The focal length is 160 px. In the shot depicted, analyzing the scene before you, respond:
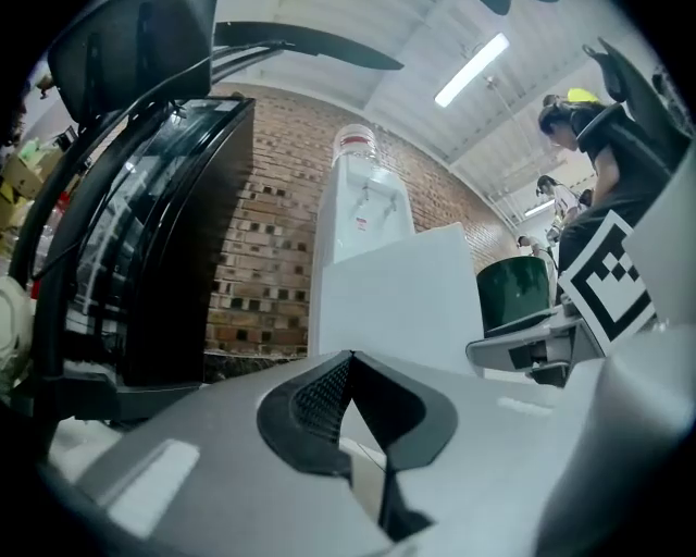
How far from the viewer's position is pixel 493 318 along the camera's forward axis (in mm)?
1187

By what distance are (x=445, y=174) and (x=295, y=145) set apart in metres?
1.96

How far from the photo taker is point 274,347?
1.940 feet

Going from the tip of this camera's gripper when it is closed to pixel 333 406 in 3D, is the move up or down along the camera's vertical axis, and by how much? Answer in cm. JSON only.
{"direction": "down", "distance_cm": 2.6}

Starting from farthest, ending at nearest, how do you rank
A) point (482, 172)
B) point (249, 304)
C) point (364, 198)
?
1. point (482, 172)
2. point (249, 304)
3. point (364, 198)

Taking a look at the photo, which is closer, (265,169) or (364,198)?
(364,198)

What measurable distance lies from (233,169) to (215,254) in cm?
33.0

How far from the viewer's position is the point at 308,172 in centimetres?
87.7

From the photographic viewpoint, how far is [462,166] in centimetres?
202.9

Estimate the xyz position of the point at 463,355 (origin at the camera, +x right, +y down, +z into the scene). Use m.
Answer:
(0.154, 0.107, 0.184)

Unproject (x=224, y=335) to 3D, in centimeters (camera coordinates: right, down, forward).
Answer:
(-48.3, 22.9, 52.0)

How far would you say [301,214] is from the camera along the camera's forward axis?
0.79m

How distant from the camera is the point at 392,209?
0.52m

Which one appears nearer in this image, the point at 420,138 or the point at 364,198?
the point at 364,198

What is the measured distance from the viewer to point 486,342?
15.7cm

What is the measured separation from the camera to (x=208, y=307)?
19.48 inches

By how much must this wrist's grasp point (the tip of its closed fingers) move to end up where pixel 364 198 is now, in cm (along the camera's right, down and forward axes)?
(3.6, -28.6, 35.3)

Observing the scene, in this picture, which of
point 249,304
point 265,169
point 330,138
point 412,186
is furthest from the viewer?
point 412,186

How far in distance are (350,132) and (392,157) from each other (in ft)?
2.90

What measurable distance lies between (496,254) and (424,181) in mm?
1662

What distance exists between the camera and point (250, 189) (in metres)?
0.70

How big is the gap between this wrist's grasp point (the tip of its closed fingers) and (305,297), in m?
0.63

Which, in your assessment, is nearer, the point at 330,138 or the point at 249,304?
the point at 249,304

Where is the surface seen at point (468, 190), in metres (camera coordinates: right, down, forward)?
(1.863, -1.349, 2.095)

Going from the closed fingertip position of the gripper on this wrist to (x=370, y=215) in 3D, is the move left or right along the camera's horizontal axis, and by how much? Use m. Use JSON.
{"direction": "right", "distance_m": 0.056}

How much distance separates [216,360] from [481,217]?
125.91 inches

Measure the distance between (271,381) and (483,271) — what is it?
1.68m
